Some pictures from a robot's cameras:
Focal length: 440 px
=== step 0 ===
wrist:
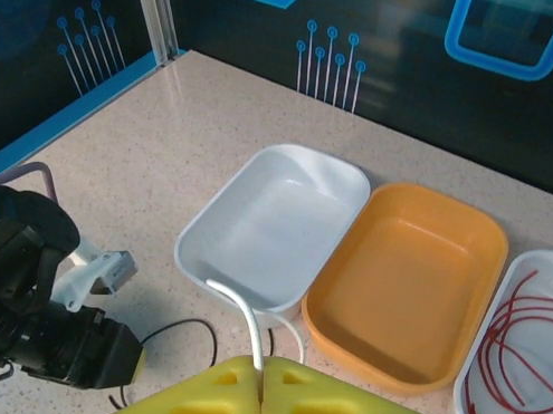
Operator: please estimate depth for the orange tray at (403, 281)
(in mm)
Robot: 532 mm.
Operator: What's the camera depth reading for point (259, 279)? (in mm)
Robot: 535 mm.
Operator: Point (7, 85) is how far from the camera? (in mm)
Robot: 677 mm.
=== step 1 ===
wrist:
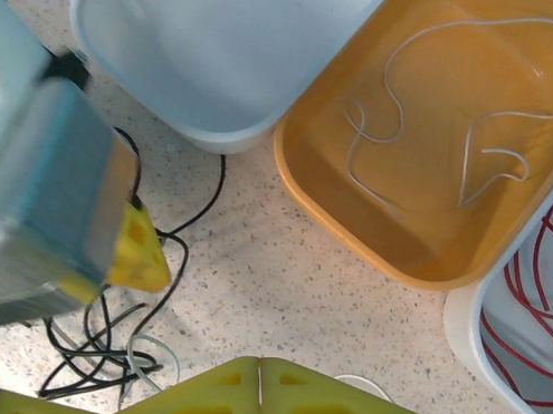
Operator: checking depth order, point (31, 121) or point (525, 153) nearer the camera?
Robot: Point (31, 121).
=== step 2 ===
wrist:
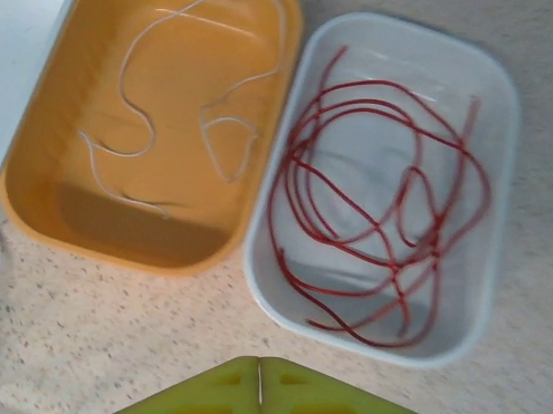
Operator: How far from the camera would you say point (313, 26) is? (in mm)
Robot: 404 mm.
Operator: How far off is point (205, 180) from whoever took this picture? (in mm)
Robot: 345 mm.
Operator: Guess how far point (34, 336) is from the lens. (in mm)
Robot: 301 mm.
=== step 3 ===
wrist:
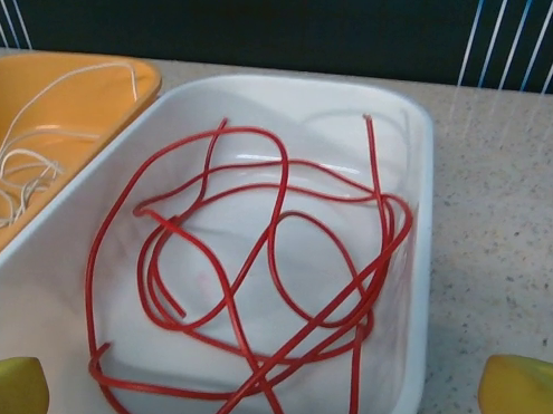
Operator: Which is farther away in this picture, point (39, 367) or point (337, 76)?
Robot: Point (337, 76).
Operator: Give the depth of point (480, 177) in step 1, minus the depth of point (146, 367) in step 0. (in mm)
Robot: -120 mm.
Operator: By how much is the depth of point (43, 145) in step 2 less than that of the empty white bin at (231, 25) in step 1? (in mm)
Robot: 51 mm.
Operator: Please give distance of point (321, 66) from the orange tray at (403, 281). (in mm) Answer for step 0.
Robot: 384 mm.
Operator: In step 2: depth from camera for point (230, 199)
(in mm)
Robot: 342 mm.
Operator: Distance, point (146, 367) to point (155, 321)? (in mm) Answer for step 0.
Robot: 55 mm.
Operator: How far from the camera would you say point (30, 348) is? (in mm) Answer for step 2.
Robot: 298 mm.
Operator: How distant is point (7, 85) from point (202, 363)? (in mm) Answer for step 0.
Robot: 546 mm.
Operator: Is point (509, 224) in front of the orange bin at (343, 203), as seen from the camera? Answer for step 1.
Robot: Yes.
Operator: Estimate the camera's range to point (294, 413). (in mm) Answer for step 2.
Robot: 69 mm.
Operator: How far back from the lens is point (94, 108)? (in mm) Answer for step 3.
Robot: 344 mm.
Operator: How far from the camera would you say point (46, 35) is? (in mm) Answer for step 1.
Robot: 339 mm.
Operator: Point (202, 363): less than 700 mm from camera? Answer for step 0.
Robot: Yes.
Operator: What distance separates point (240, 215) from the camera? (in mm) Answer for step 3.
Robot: 278 mm.
